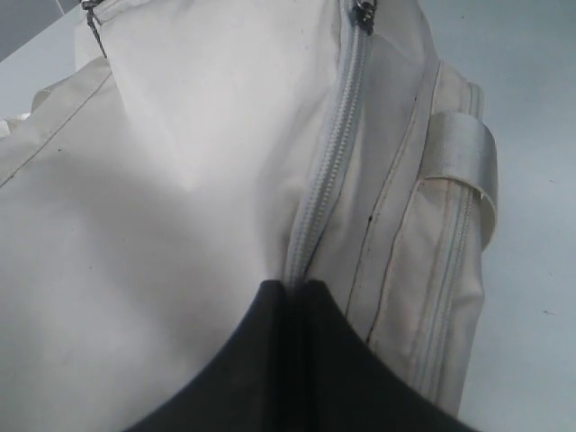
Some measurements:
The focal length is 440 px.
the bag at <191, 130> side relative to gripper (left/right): left
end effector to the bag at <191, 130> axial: 13.3 centimetres
